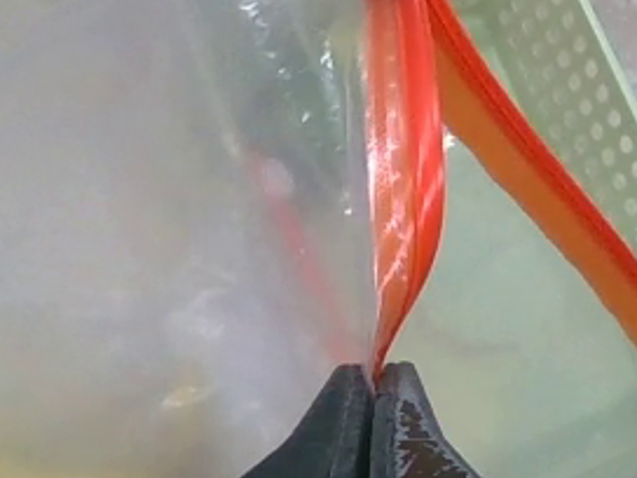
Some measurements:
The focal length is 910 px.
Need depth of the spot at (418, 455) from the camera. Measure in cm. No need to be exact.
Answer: 10cm, roughly.
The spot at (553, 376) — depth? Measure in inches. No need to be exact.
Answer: Maybe 19in.
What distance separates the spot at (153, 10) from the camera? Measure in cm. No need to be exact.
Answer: 48cm from the camera.
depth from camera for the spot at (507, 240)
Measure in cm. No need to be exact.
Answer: About 50cm.
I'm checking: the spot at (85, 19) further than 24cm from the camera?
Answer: yes
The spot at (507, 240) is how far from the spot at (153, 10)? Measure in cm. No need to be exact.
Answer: Roughly 22cm.
